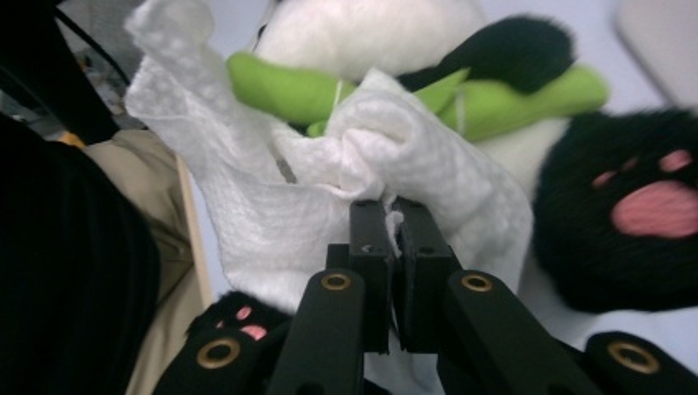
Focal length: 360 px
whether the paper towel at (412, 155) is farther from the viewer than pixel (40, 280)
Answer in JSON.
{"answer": false}

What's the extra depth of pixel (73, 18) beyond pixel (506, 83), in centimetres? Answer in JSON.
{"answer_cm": 124.9}

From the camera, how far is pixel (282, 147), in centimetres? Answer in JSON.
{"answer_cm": 11.4}

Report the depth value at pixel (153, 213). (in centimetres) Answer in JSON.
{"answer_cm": 35.7}

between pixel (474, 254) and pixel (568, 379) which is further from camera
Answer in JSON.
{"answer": "pixel (474, 254)"}

